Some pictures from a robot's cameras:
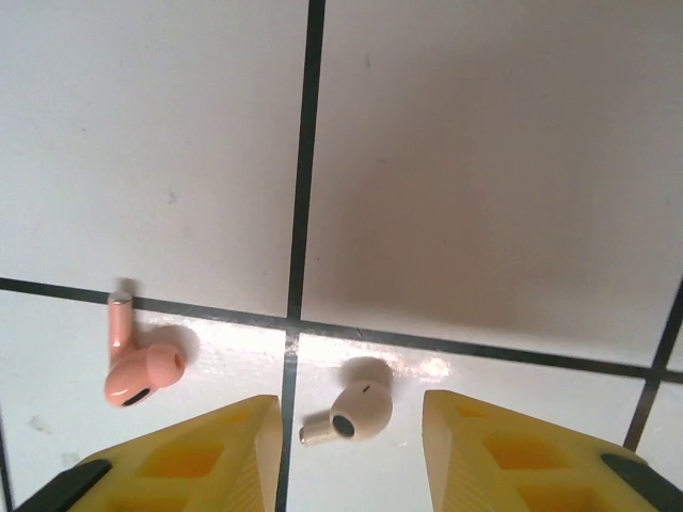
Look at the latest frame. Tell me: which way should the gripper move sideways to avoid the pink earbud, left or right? right
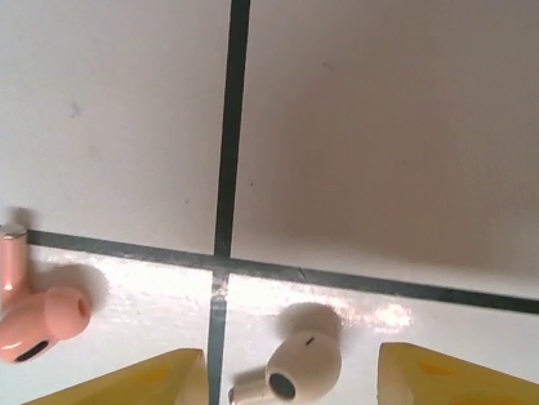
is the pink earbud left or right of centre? left
